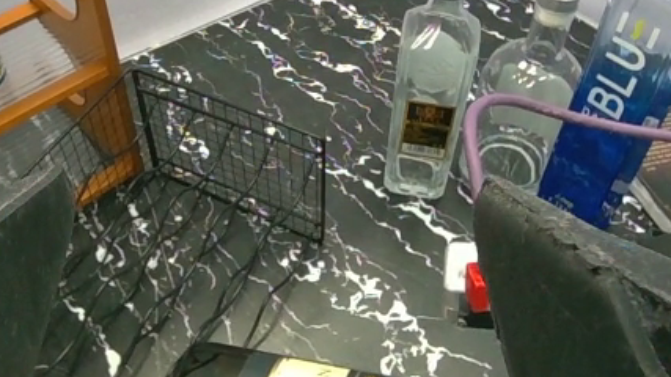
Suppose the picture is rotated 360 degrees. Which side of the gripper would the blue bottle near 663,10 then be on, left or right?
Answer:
right
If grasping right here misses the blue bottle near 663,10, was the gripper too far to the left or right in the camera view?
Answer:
left
